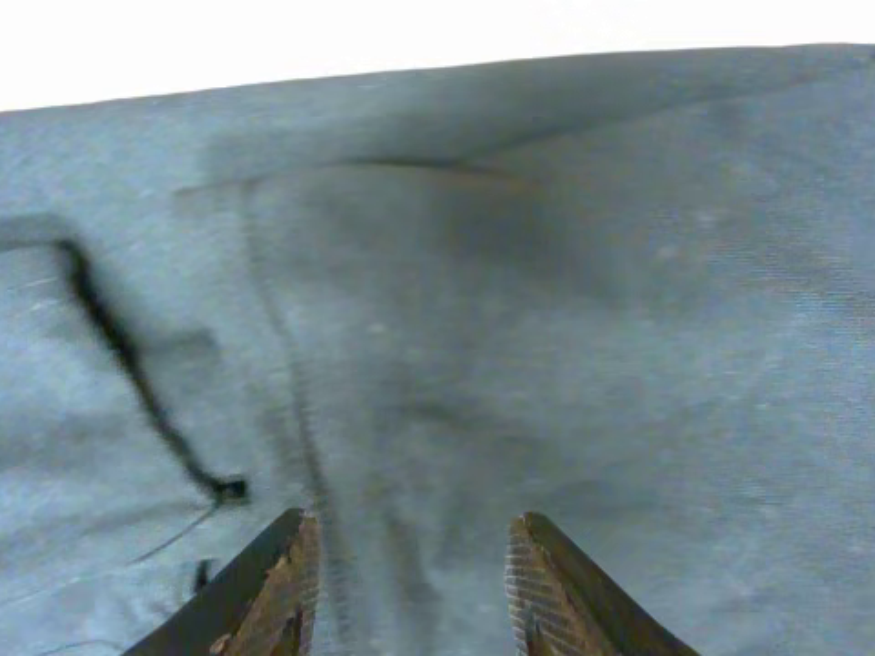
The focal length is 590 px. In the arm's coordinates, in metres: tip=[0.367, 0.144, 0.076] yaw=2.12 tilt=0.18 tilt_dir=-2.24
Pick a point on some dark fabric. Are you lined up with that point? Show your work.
Dark fabric: pixel (458, 297)
Spot straight below the gripper: (429, 372)
Gap right in the picture ≈ 0.008 m
Gap up in the picture ≈ 0.023 m
Picture right, in the arm's axes = (cos(yaw), sin(yaw)) = (cos(2.12), sin(2.12)) = (-0.522, 0.853)
Picture up, in the arm's axes = (-sin(yaw), cos(yaw)) = (-0.853, -0.522)
Move = gap right · picture right + gap up · picture up = 0.008 · (-0.522, 0.853) + 0.023 · (-0.853, -0.522) = (-0.024, -0.005) m
Target = tip + move = (0.367, 0.144) + (-0.024, -0.005) = (0.343, 0.139) m
Distance to move = √((-0.024)² + (-0.005)²) = 0.025 m
Lined up (within 0.02 m)? 0.025 ≥ 0.02, so no
